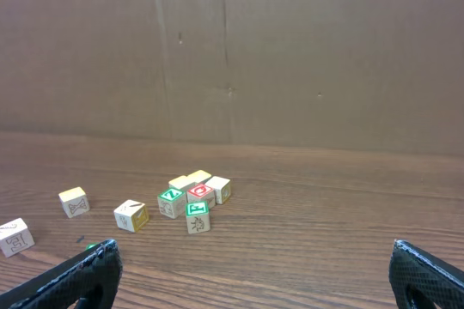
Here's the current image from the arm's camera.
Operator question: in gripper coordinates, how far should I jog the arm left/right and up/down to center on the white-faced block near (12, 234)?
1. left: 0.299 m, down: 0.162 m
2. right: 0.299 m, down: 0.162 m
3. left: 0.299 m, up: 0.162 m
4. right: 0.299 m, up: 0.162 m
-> 1
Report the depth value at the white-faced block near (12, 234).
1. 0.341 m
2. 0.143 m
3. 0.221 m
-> 1
